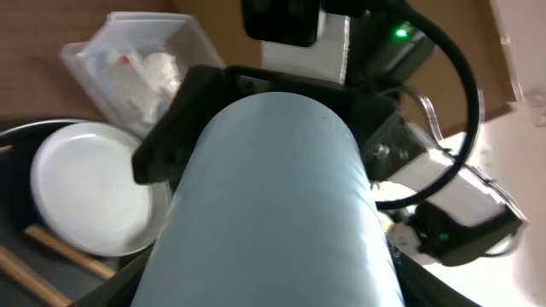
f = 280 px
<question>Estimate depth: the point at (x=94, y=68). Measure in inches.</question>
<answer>The point at (x=94, y=68) sits about 17.1 in away.</answer>
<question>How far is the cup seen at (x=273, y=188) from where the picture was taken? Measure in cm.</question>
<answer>The cup seen at (x=273, y=188) sits about 6.4 cm away.</answer>
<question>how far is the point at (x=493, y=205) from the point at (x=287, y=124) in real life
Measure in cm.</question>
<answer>About 38.2 cm, straight-line.</answer>
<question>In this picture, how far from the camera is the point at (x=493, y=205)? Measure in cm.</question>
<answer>Roughly 34.3 cm.</answer>
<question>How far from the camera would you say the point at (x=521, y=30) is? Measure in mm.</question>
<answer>It's roughly 2169 mm from the lens.</answer>
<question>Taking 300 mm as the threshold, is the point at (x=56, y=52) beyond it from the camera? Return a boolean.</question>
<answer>True</answer>
